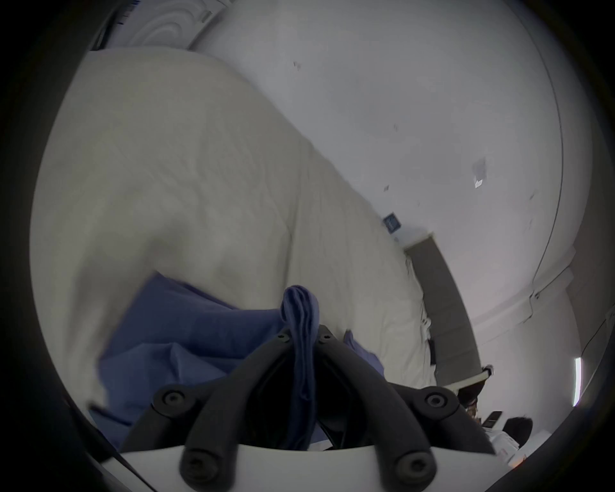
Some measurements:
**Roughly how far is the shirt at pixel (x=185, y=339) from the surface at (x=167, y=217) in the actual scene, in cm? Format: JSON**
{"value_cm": 13.6}

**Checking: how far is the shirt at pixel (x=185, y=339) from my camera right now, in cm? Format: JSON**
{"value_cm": 11.9}

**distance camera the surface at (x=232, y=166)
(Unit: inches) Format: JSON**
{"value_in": 11.5}

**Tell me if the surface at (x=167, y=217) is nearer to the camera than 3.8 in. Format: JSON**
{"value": false}

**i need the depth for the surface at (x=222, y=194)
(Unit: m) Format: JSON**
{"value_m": 0.249}

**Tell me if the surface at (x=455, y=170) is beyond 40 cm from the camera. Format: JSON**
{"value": true}

